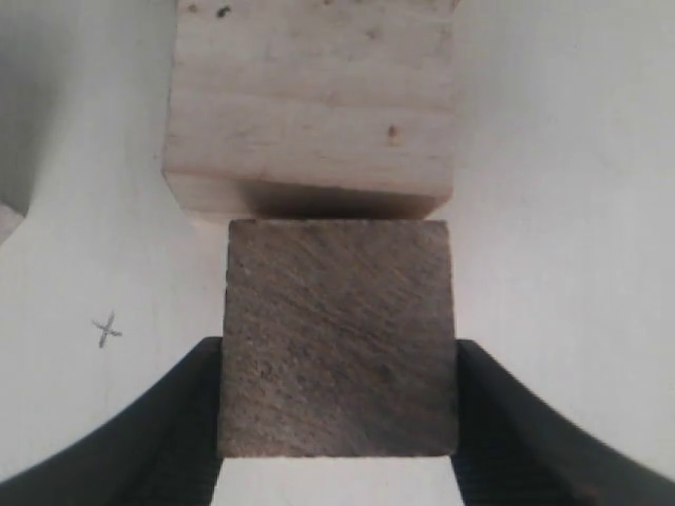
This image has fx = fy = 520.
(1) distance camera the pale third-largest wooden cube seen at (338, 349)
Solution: 0.099 metres.
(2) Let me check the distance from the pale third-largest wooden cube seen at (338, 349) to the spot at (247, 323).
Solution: 0.018 metres.
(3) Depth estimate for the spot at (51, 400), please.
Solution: 0.147 metres.
